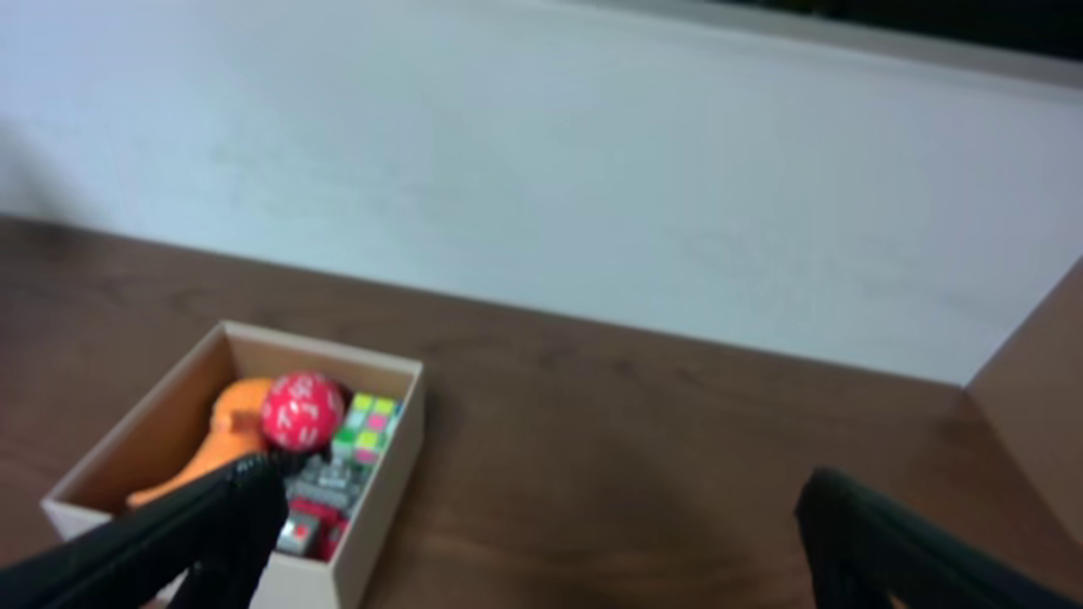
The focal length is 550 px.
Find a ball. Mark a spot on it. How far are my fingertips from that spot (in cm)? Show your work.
Where the fingertips would meet: at (535, 504), depth ≈ 9.5 cm
Ball: at (302, 403), depth ≈ 42.9 cm
Ahead = object depth - fingertip depth = 42.9 - 9.5 = 33.4 cm
Right of the fingertips ≈ -18.4 cm
Down from the fingertips ≈ 4.4 cm
Total distance = sqrt(ahead^2 + right^2 + down^2) = sqrt(33.4^2 + (-18.4)^2 + 4.4^2) = 38.4 cm
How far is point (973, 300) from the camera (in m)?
0.65
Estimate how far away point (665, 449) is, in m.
0.57
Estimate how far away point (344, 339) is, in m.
0.63
